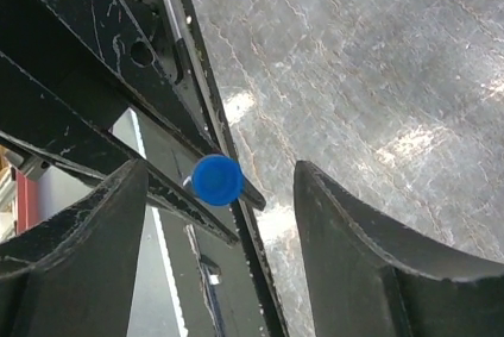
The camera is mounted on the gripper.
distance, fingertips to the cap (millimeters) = 29
